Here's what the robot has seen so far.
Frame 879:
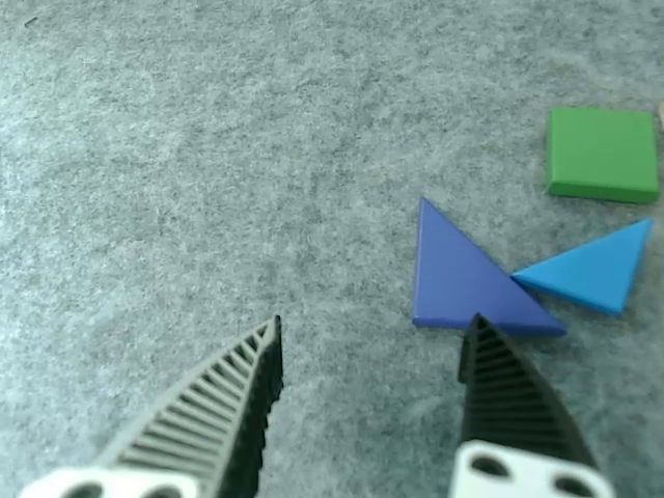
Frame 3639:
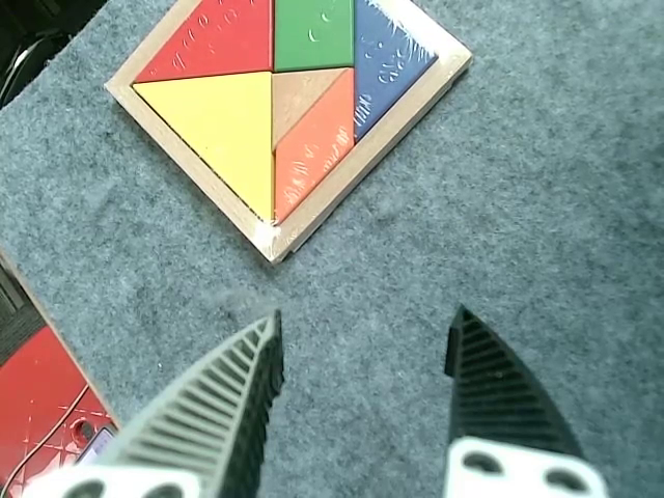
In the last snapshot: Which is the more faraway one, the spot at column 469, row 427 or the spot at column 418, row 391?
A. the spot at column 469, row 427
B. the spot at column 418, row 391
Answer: B.
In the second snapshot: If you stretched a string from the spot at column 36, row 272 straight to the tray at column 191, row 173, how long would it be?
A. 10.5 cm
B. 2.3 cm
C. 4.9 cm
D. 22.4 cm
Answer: A.
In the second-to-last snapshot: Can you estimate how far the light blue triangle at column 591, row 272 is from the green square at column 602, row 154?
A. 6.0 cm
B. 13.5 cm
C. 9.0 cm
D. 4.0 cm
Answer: D.
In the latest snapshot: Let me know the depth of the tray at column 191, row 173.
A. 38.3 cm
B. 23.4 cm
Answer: B.
